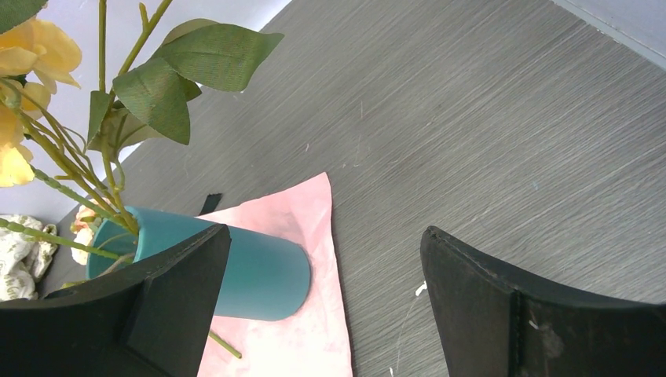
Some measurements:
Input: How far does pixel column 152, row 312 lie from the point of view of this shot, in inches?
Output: 3.4 inches
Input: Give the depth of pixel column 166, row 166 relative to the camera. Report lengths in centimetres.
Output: 65.3 centimetres
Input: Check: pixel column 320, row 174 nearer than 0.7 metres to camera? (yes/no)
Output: yes
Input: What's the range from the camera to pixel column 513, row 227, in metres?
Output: 0.318 metres
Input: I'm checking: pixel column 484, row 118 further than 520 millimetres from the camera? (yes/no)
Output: no
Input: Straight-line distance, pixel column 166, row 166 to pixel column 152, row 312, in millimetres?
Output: 633 millimetres
